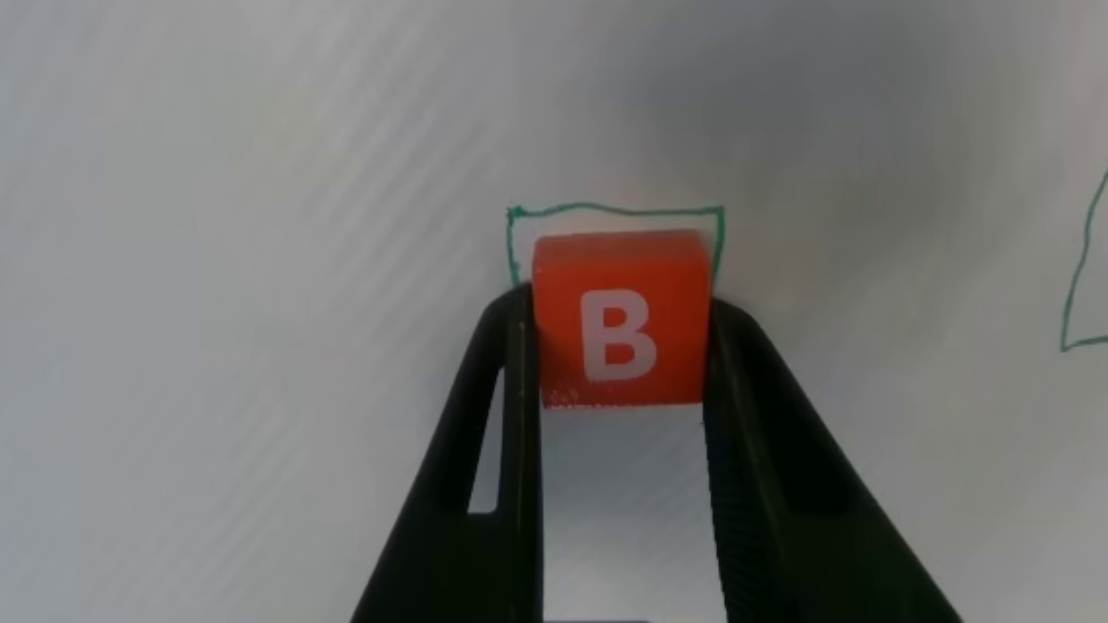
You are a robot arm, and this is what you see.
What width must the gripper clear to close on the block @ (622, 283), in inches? I'd estimate 1 inch.
